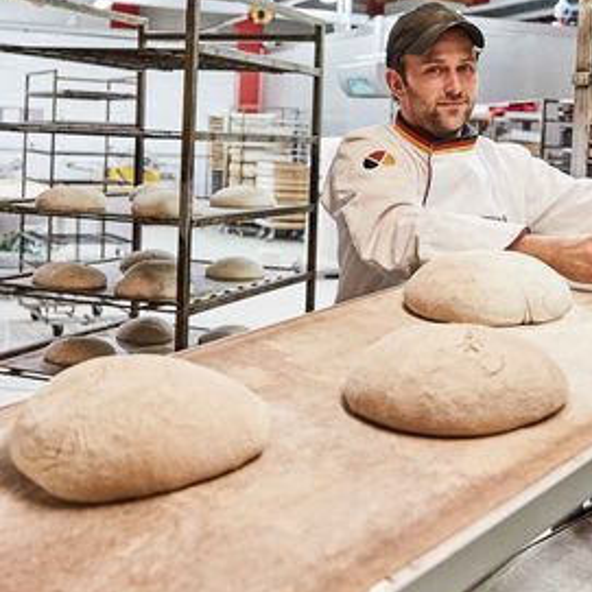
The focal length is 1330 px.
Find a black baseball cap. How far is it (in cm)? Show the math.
Position in the image: (427, 31)
Endpoints: (387, 42), (468, 20)
Size in pixels = sqrt((468 - 387)^2 + (42 - 20)^2) = 84 px
Physical size ≈ 17.0 cm
Distance from the camera = focal length * physical size / size in pixels = 1330 * 17.0 / 84 = 269.2 cm
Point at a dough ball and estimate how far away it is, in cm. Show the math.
Position in the image: (116, 437)
Endpoints: (9, 442), (267, 416)
Size in pixels = sqrt((267 - 9)^2 + (442 - 416)^2) = 259 px
Physical size ≈ 32.9 cm
Distance from the camera = focal length * physical size / size in pixels = 1330 * 32.9 / 259 = 168.9 cm
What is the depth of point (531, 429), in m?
1.781
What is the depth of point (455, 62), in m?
2.727
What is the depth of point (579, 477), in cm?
168.7
